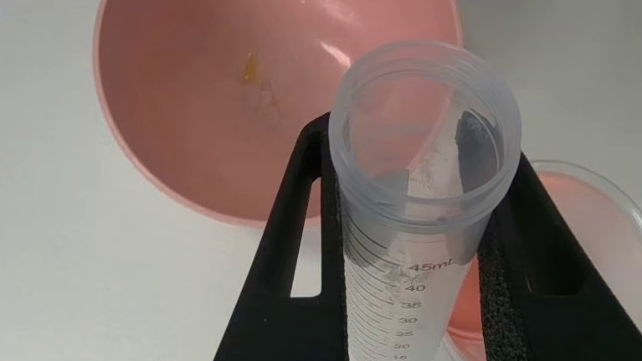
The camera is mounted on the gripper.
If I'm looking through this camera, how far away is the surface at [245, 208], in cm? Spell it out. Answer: twenty-four centimetres
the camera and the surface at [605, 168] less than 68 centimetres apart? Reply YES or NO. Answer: YES
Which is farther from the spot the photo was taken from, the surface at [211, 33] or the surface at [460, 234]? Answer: the surface at [211, 33]
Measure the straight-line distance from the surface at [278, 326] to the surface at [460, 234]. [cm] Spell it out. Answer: four centimetres
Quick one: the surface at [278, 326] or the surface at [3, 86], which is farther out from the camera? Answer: the surface at [3, 86]
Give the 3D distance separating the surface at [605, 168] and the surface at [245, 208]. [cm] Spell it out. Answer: nineteen centimetres
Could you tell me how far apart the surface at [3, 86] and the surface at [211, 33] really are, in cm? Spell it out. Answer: twelve centimetres
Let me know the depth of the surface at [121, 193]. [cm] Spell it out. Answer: thirty centimetres
